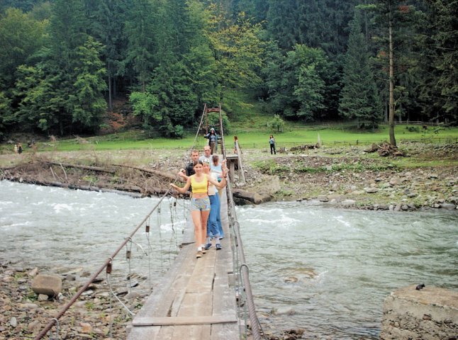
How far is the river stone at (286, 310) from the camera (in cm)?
773.4
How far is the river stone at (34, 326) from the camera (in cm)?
687.9
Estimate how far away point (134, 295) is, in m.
8.391
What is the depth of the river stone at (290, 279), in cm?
929.7
